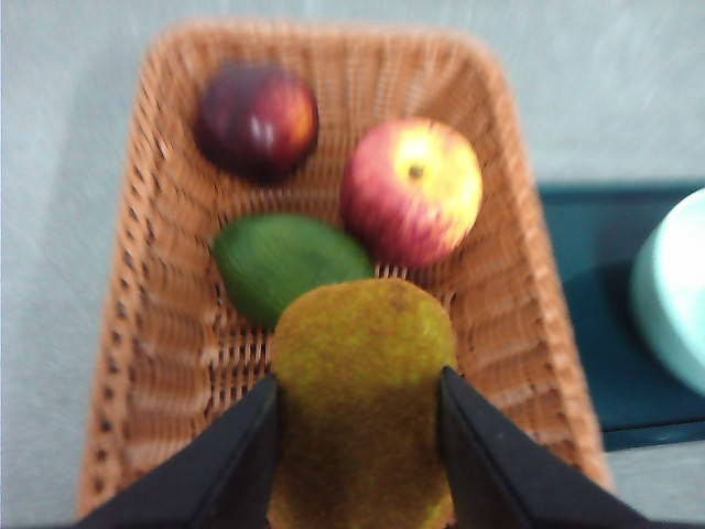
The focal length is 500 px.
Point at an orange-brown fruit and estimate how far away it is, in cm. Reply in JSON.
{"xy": [364, 347], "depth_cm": 11.1}
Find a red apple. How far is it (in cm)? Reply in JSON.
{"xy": [412, 181], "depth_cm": 23.6}
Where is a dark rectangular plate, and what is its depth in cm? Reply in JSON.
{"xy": [600, 226], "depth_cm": 33.0}
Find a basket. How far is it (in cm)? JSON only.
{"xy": [180, 357], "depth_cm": 23.0}
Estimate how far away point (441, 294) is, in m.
0.286
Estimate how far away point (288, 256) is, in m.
0.228
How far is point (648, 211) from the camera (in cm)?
34.1
